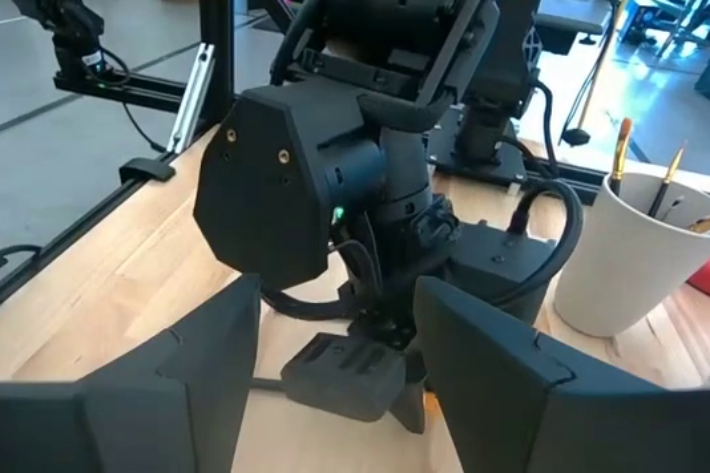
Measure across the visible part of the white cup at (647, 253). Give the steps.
True span ≈ 13.1 cm
Edge pixels: (611, 336), (678, 184)
Span in pixels = √((678 − 611)² + (336 − 184)²) = 166 px
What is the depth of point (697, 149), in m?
3.022
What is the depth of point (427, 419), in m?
0.290
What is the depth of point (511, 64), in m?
0.454
